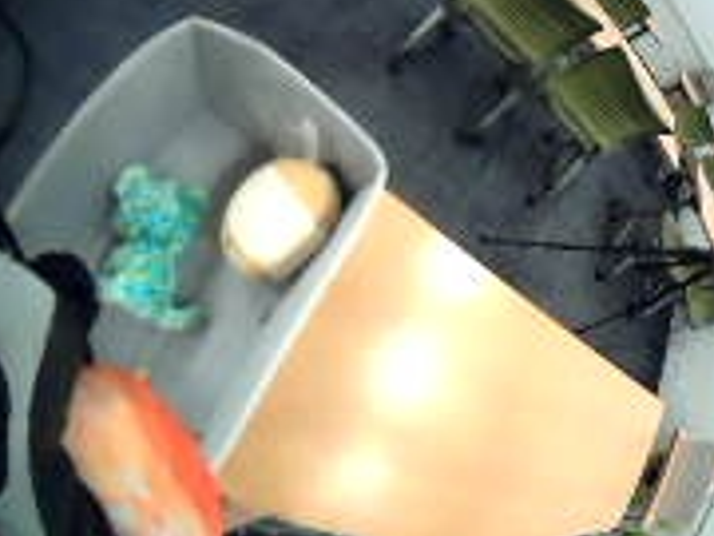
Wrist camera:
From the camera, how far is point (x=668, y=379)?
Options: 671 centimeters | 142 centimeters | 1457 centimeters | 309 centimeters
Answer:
142 centimeters
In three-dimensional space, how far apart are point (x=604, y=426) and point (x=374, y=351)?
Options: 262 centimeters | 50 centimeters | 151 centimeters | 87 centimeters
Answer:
50 centimeters
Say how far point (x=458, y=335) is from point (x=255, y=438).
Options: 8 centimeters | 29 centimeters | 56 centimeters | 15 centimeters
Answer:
29 centimeters
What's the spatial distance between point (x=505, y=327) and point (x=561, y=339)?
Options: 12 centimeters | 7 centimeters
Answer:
12 centimeters
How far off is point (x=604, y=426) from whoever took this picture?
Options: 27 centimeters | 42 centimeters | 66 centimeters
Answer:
42 centimeters
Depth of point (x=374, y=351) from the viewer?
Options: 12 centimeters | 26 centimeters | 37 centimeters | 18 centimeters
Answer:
37 centimeters
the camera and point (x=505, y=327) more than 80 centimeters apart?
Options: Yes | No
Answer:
No
